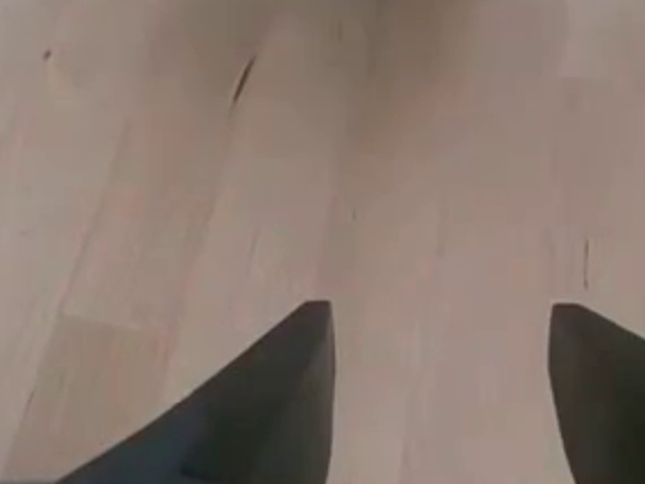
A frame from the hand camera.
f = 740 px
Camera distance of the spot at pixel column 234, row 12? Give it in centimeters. 34.5
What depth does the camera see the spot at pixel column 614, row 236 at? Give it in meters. 0.315
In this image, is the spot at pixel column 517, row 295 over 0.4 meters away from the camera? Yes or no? No
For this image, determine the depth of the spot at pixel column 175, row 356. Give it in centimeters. 28.4
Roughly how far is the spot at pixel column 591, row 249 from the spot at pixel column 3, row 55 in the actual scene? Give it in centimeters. 27.0
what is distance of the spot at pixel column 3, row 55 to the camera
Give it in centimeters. 32.8
